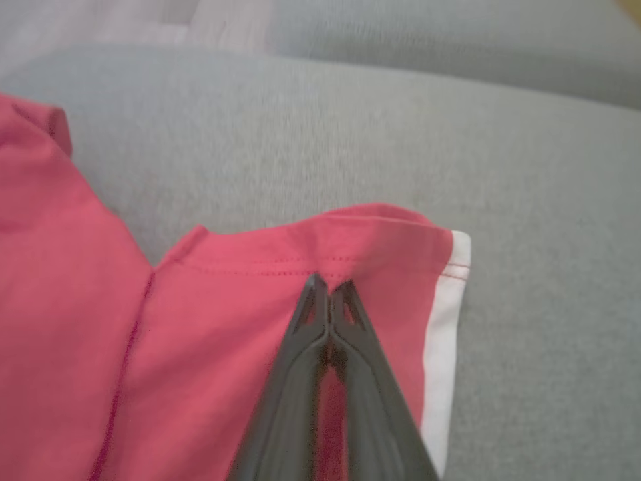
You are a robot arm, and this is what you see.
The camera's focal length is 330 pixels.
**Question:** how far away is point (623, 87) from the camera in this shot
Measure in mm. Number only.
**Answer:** 424

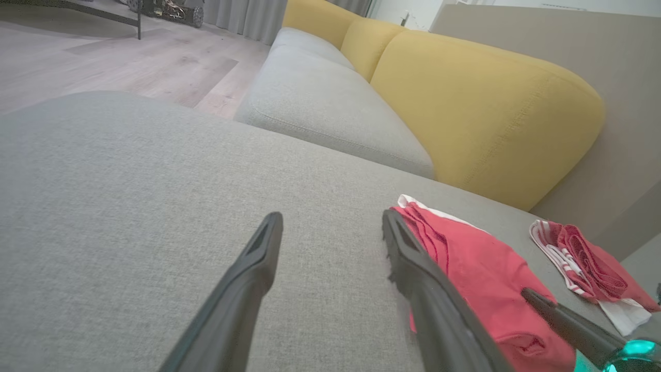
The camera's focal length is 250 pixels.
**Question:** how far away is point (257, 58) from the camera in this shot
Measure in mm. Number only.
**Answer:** 2450

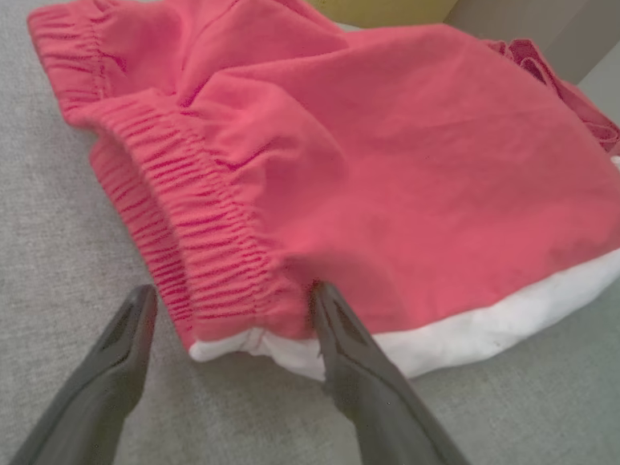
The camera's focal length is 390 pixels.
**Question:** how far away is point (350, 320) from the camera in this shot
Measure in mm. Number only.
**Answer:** 92

